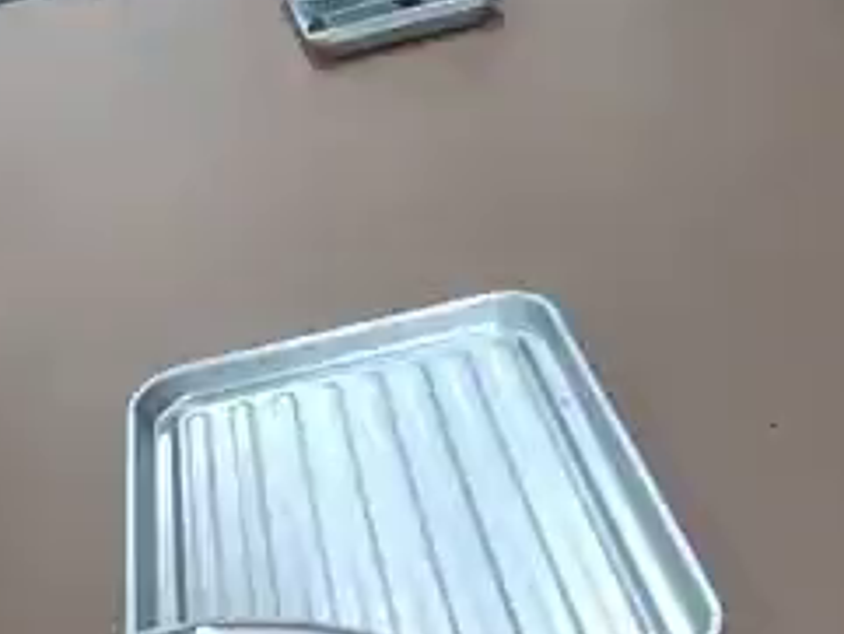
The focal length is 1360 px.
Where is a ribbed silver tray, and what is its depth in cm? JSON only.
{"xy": [425, 481], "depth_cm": 53.7}
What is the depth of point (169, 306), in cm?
71.9
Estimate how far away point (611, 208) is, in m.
0.711
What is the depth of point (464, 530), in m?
0.506
